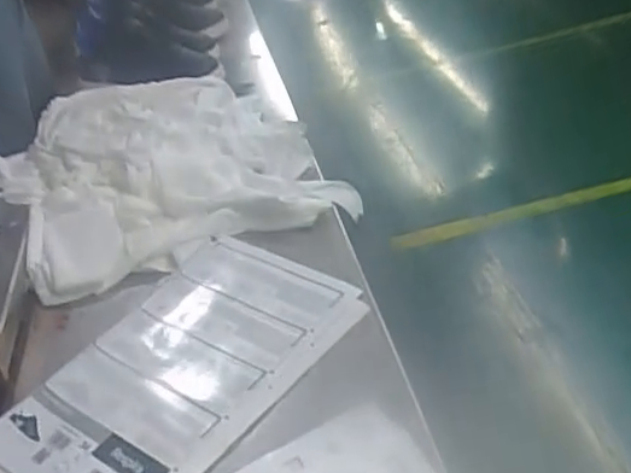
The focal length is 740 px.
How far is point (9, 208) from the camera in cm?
67.3

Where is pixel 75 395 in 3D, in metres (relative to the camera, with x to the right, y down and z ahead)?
(-0.159, 0.105, 0.493)

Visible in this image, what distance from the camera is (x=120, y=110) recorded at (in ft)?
2.38

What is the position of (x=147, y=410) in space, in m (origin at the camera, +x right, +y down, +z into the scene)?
(-0.107, 0.111, 0.474)

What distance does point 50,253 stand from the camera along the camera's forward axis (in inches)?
24.48

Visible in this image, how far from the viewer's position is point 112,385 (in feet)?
1.63

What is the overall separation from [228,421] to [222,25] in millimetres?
708

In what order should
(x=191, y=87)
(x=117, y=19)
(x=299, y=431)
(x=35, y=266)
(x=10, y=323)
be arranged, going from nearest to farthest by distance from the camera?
1. (x=299, y=431)
2. (x=10, y=323)
3. (x=35, y=266)
4. (x=191, y=87)
5. (x=117, y=19)

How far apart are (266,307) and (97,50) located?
736 mm

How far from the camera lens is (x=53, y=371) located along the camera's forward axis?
50.6 centimetres

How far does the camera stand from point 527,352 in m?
0.50

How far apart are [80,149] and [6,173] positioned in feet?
0.27

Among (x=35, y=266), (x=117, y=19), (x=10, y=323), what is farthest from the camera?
(x=117, y=19)

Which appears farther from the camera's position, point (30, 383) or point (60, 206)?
point (60, 206)

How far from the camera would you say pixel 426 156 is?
1119mm

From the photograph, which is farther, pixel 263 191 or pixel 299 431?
pixel 263 191

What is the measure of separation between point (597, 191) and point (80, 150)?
1.552 feet

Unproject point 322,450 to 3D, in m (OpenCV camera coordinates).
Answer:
(0.004, 0.121, 0.421)

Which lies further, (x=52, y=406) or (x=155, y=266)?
(x=155, y=266)

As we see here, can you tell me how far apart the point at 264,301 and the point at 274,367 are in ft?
0.21

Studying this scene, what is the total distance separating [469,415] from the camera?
0.48 metres

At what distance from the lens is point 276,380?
18.74 inches

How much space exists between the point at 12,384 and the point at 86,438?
99mm
